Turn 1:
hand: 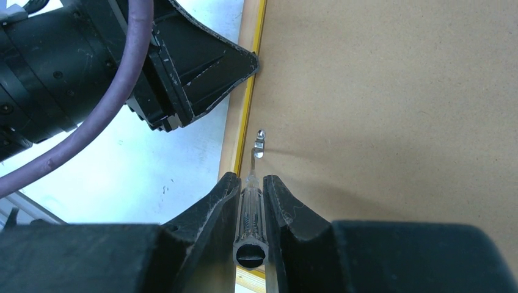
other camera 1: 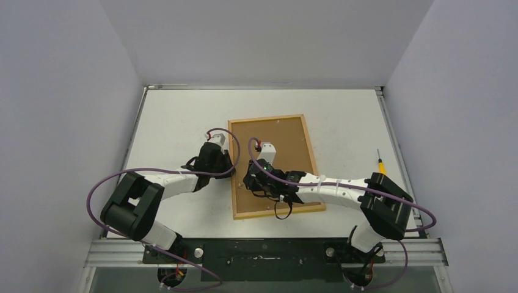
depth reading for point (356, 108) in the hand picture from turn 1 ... 20 cm.
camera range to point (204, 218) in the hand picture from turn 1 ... 8 cm.
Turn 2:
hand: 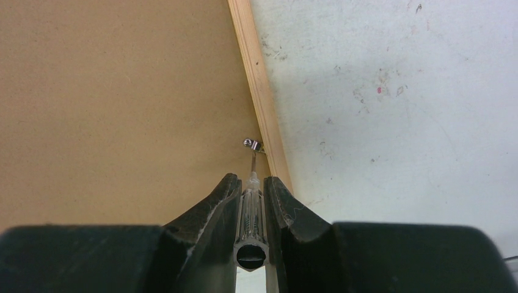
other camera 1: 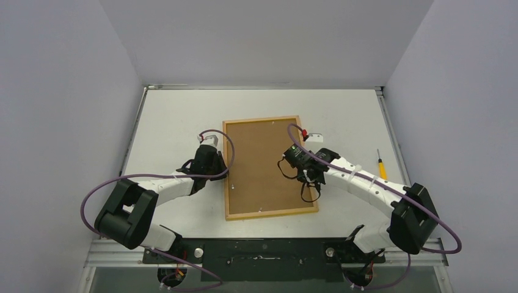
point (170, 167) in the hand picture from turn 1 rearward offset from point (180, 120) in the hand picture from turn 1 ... 12 cm.
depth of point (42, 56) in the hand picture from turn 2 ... 19 cm.
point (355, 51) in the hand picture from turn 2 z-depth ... 23 cm.
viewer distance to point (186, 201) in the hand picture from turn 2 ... 24 cm.
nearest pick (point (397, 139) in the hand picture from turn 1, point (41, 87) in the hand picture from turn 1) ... Point (41, 87) in the hand picture from turn 1.
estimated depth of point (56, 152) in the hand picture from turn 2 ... 21 cm.
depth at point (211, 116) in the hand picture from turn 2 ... 22 cm.
